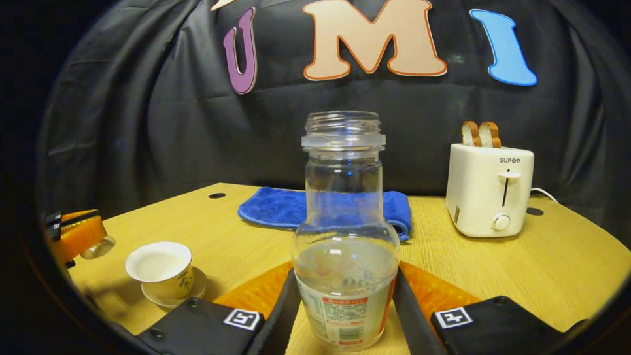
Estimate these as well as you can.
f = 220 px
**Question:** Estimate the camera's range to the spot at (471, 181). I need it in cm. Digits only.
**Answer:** 24.5

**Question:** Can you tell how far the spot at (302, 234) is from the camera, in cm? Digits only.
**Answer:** 10.8

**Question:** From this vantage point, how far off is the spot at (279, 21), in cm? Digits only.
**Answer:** 48.5

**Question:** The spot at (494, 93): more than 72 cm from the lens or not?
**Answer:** no

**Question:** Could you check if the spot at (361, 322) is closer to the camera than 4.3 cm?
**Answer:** no

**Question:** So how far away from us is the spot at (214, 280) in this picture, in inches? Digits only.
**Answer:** 8.4

